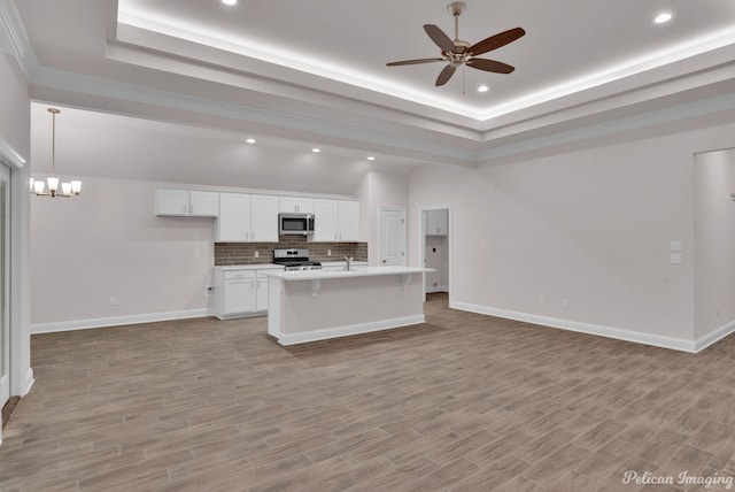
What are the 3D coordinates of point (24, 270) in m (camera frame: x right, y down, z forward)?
(-2.99, 0.22, 3.48)

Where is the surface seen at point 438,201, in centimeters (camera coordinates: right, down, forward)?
(147, -92, 827)

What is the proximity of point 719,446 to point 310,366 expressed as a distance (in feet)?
11.0

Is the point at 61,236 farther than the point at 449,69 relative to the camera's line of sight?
Yes

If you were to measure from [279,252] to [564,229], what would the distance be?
5059 mm

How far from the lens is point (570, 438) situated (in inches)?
107

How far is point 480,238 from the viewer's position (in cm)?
734

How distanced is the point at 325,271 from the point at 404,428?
3120 millimetres

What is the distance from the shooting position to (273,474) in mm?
2326

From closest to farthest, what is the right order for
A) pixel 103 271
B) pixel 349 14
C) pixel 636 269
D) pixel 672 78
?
pixel 349 14 < pixel 672 78 < pixel 636 269 < pixel 103 271

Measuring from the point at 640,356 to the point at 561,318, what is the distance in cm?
152

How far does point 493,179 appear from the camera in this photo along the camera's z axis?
7.11m

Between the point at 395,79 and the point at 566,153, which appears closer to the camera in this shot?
the point at 395,79

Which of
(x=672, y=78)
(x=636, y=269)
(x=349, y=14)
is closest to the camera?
(x=349, y=14)

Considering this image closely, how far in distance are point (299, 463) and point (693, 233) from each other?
16.7ft

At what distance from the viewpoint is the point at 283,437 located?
9.04 ft

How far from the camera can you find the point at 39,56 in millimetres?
3412

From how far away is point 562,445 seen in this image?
2.63 m

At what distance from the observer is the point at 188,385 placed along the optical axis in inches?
147

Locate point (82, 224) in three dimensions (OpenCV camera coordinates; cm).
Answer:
(-437, -33, 610)

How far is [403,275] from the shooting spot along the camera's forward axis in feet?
20.3

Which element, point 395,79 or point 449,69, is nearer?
point 449,69

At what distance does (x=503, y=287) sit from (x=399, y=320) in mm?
2094
